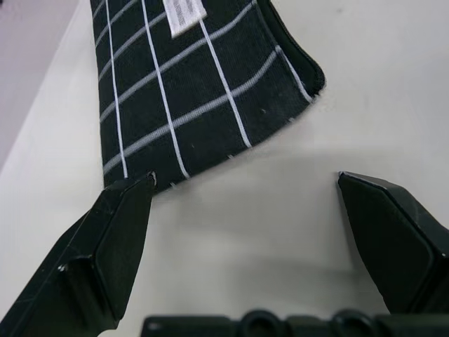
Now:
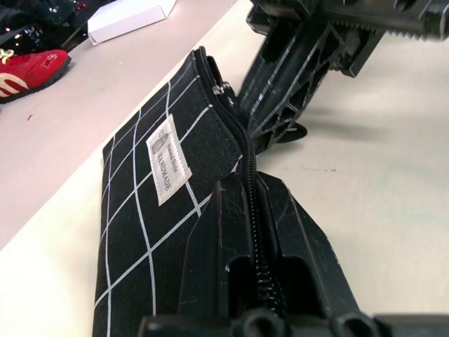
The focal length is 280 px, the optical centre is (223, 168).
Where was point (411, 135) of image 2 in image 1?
out of view
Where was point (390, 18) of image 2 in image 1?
out of view
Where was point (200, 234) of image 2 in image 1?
on the gripper
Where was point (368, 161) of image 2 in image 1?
out of view
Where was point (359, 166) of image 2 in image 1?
out of view
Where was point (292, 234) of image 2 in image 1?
on the gripper
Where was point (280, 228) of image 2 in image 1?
on the gripper
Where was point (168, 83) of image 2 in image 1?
out of view
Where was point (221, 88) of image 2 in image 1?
out of view
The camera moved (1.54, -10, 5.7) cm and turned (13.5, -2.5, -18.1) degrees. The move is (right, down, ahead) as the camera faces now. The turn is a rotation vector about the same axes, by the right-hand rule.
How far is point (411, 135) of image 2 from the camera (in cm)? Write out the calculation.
Match in image 1: out of view, so can't triangulate
Depth by eye ~ 15.2 cm
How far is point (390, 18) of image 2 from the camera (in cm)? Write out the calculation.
Match in image 1: out of view, so can't triangulate
Depth by eye ~ 9.5 cm
